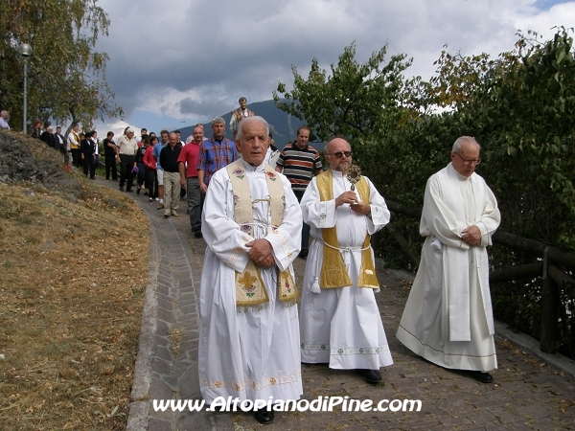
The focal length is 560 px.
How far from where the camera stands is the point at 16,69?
2203 cm

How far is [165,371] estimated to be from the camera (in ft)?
16.0

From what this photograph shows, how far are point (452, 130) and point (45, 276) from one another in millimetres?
5388

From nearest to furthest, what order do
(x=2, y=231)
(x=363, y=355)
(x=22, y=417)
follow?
(x=22, y=417) < (x=363, y=355) < (x=2, y=231)

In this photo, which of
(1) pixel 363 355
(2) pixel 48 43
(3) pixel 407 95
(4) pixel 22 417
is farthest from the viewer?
(2) pixel 48 43

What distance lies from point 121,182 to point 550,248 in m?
15.5

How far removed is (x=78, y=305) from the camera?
6.25m

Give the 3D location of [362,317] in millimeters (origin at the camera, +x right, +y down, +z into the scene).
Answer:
(658, 893, 4914)

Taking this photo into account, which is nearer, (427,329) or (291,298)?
(291,298)

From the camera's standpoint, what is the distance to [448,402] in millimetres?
4434

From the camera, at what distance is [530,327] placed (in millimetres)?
6012

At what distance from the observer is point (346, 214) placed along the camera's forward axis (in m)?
5.09

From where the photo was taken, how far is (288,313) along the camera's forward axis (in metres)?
4.26

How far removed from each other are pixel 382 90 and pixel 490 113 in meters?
4.24

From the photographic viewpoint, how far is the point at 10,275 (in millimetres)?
6922

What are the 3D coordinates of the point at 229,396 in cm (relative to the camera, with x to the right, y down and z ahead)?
(-42, 132, 409)

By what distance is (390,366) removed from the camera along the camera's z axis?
5184 mm

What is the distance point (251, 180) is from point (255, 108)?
375 inches

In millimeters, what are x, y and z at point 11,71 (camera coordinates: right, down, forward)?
(-10839, -5655, 22031)

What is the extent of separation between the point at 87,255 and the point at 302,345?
447 centimetres

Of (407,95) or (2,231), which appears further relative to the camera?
(407,95)

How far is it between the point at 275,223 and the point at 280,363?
1049mm
